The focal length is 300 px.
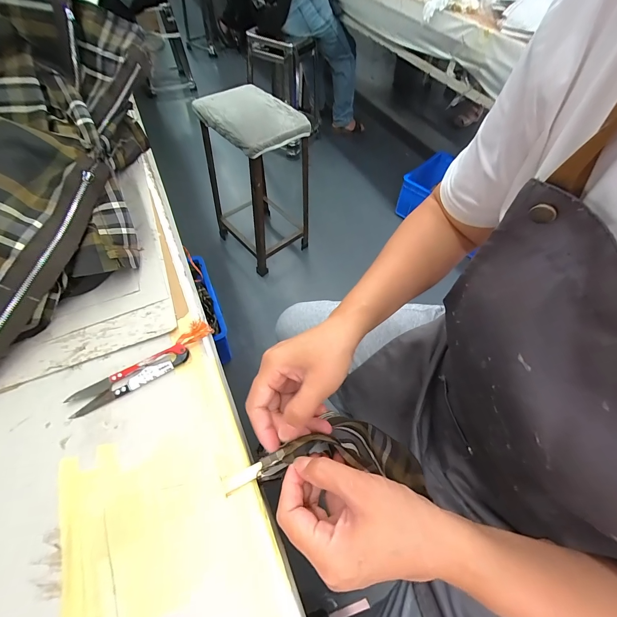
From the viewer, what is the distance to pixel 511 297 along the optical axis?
225 mm

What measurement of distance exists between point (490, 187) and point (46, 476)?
0.441 metres

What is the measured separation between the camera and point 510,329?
0.225m

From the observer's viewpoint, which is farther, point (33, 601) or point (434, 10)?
point (434, 10)

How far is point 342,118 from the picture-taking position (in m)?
1.771

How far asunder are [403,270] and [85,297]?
1.109 ft

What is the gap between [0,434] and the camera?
249 mm

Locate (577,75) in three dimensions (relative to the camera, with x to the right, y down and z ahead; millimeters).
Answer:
(163, -141, 181)

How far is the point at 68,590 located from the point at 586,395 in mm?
357

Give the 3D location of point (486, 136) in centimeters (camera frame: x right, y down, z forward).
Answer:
(14.9, -14.4, 24.9)

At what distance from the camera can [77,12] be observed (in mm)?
370

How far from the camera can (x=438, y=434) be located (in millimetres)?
413

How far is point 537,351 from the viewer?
8.17 inches

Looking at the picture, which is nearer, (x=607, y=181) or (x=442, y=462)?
(x=607, y=181)

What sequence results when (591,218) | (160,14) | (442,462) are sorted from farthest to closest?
(160,14)
(442,462)
(591,218)

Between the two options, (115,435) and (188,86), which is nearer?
(115,435)

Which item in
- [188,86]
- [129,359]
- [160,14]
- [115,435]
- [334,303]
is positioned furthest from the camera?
[188,86]

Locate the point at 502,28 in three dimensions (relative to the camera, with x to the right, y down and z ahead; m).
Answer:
(0.564, -0.811, 0.865)

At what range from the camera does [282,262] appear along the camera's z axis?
52.00 inches

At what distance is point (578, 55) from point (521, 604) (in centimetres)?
32.4

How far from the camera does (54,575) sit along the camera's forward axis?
0.664ft

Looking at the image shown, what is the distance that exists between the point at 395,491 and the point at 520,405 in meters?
0.116

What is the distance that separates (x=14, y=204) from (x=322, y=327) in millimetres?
307
